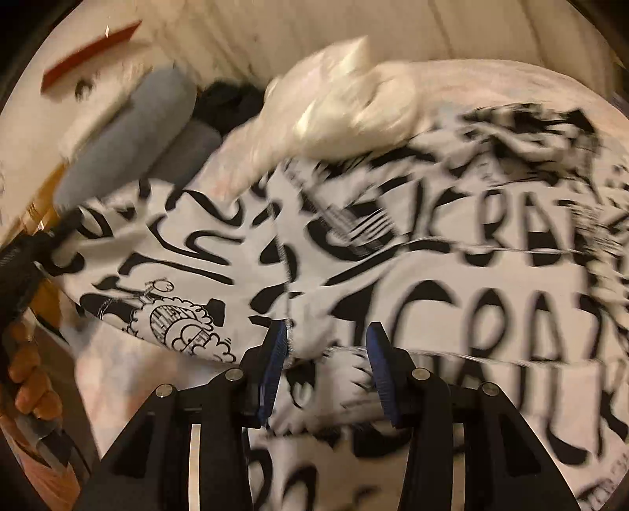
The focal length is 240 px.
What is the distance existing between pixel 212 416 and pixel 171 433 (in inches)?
0.55

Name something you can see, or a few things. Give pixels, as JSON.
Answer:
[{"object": "printed garment", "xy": [433, 283]}]

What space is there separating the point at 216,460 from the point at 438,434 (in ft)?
0.18

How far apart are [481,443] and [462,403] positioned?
1.7 cm

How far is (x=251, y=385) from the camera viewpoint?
2.60 inches

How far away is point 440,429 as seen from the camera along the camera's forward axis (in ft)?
0.16

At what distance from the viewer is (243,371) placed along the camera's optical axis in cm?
7.2

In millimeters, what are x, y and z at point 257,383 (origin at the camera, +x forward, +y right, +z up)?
(67, -20, -37)

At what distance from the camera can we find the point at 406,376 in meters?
0.08

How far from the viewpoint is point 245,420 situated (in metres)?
0.06

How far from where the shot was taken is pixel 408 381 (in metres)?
0.07

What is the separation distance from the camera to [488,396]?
0.06 metres

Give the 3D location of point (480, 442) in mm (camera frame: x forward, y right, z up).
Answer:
(45, 47, -53)

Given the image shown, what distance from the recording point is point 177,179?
36.80 inches
